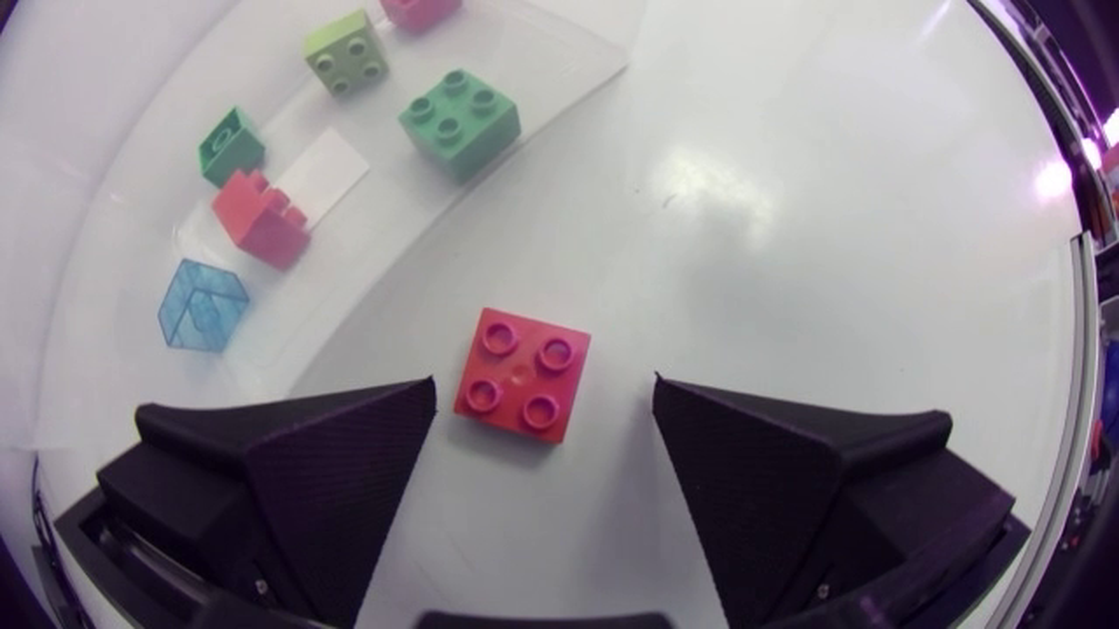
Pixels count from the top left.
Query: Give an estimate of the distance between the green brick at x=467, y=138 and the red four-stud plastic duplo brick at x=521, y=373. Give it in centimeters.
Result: roughly 8.2 cm
